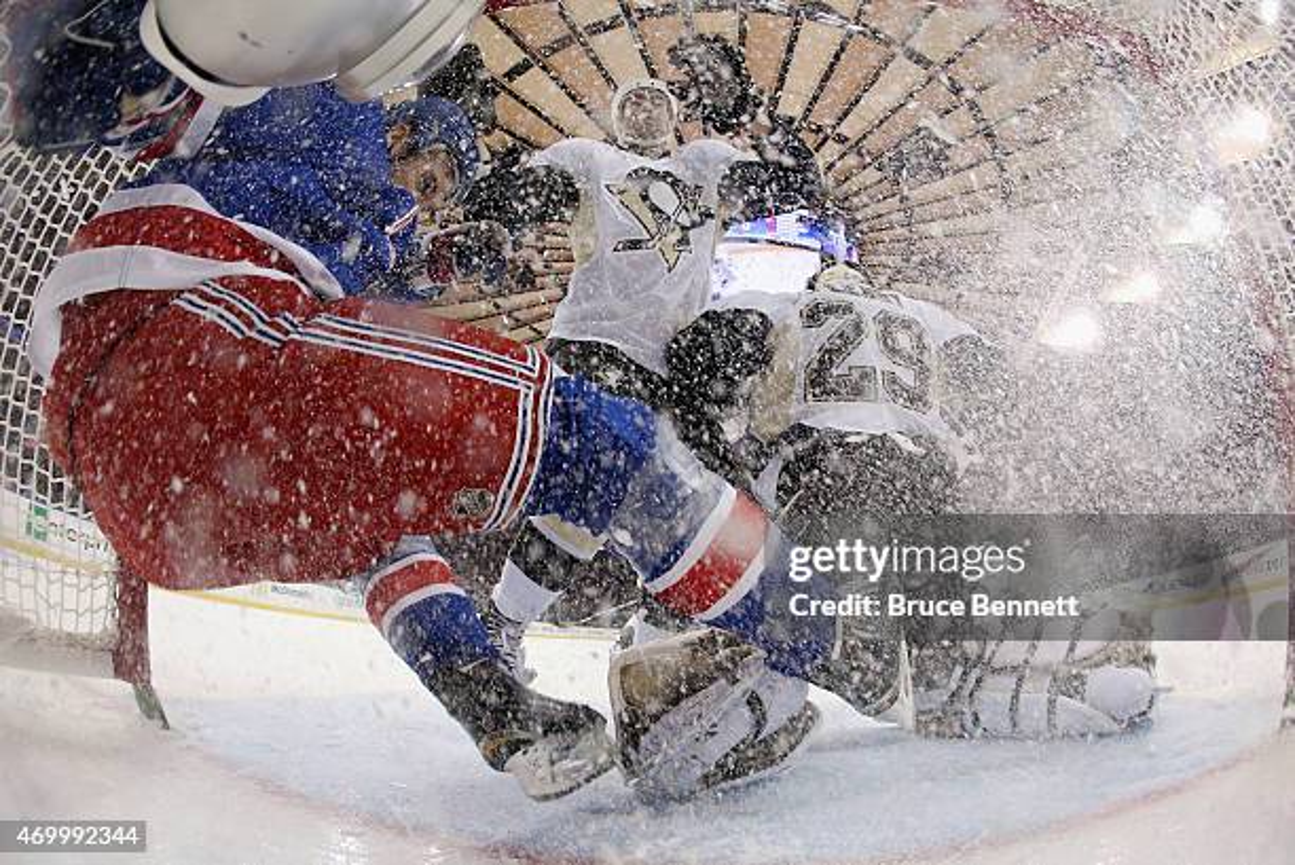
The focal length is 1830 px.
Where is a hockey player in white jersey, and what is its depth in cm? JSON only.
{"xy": [642, 261], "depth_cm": 445.3}
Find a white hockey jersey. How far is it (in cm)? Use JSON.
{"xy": [851, 362], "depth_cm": 440.7}
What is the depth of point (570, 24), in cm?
448.7
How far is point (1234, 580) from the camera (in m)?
4.49
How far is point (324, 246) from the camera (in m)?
4.23
